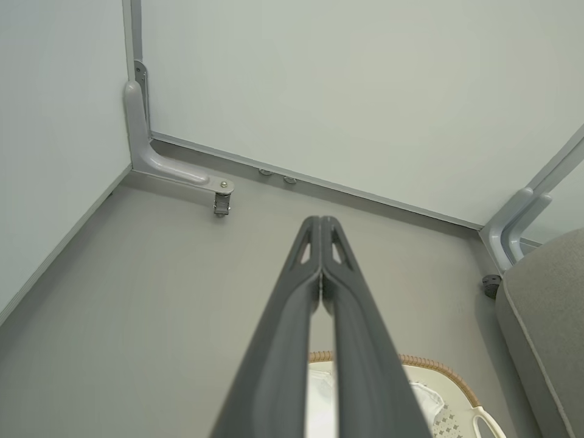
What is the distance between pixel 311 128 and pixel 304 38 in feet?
0.65

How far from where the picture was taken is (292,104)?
72.0 cm

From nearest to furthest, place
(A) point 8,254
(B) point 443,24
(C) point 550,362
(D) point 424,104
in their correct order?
(A) point 8,254 < (C) point 550,362 < (B) point 443,24 < (D) point 424,104

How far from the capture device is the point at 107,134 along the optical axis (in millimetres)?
584

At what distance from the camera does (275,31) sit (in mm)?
625

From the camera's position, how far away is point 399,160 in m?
0.77

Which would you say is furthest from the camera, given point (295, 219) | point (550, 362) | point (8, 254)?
point (295, 219)

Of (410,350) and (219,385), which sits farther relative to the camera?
(410,350)

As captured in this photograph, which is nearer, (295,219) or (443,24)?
(443,24)

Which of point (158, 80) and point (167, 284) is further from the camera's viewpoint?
point (158, 80)

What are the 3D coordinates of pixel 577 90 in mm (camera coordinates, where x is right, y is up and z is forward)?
(633, 288, 596)

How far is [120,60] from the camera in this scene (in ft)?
1.85

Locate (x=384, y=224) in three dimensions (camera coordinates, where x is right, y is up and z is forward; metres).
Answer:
(0.288, -0.015, 0.899)

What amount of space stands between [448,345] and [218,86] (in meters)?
0.80

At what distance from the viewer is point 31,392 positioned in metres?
0.42

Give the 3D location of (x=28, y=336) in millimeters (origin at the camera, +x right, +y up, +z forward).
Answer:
(-424, -190, 478)

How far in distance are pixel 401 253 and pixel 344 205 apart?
0.23m

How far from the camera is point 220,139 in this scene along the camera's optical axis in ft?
2.66

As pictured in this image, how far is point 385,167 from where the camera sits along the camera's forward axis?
2.598 feet

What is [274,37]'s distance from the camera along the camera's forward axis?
24.91 inches

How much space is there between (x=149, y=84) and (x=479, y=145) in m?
0.83

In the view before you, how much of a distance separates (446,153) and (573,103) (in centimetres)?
28.8

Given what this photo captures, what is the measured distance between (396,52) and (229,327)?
0.65 meters
